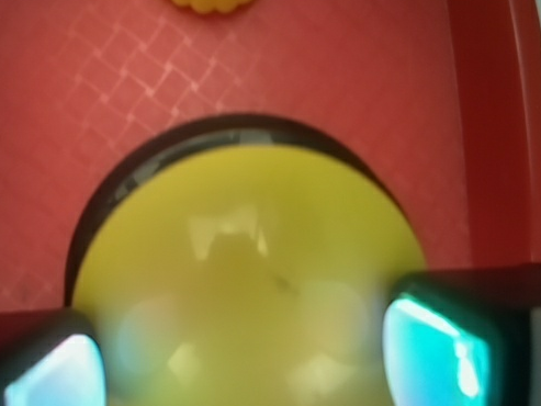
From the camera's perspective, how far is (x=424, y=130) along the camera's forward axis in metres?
0.104

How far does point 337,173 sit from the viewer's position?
0.217 ft

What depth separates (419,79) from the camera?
102mm

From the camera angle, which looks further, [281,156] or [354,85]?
[354,85]

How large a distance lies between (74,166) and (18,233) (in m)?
0.023

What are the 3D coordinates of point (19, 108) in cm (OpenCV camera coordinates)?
(-6.3, -2.4, 8.4)

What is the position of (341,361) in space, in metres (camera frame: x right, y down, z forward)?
(0.013, 0.029, 0.067)

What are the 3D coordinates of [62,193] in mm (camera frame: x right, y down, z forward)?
(-53, -2, 88)

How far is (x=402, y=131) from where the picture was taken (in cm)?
10.3

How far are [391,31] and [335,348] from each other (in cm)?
8.4

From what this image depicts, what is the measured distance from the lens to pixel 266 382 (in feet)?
0.211

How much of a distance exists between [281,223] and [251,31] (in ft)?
0.188

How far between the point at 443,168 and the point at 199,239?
78 millimetres

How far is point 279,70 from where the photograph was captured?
95mm

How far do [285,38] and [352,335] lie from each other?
74 millimetres

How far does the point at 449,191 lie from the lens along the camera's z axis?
0.107 m

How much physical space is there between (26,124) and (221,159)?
5.9 cm

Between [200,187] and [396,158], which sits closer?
[200,187]

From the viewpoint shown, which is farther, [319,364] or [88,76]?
[88,76]

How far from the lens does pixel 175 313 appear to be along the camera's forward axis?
6.1 centimetres

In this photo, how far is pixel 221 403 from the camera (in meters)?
0.064
